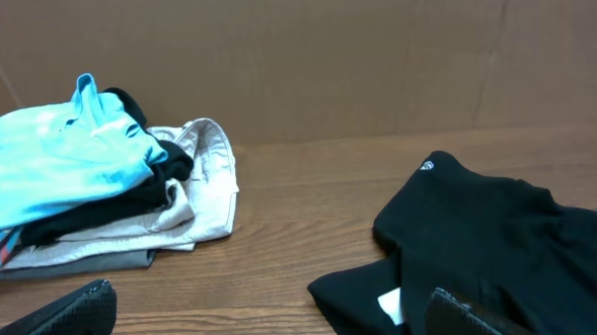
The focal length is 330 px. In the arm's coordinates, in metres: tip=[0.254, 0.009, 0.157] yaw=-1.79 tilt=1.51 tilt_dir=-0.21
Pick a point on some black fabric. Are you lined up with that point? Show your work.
Black fabric: pixel (494, 244)
Spot straight below the gripper: below the image
Gap right in the image ~ 0.220 m
Gap up in the image ~ 0.200 m
Image right, in the arm's axes = (cos(yaw), sin(yaw)) = (cos(-1.79), sin(-1.79)) = (-0.217, -0.976)
Image up, in the arm's axes = (-sin(yaw), cos(yaw)) = (0.976, -0.217)
Move = gap right * image right + gap up * image up = 0.220 * (-0.217, -0.976) + 0.200 * (0.976, -0.217) = (0.147, -0.258) m
New position = tip + move = (0.254, 0.009) + (0.147, -0.258) = (0.401, -0.249) m
Length of the move = sqrt(0.147**2 + (-0.258)**2) = 0.297 m
Lined up (within 0.02 m)? 0.297 >= 0.02, so no
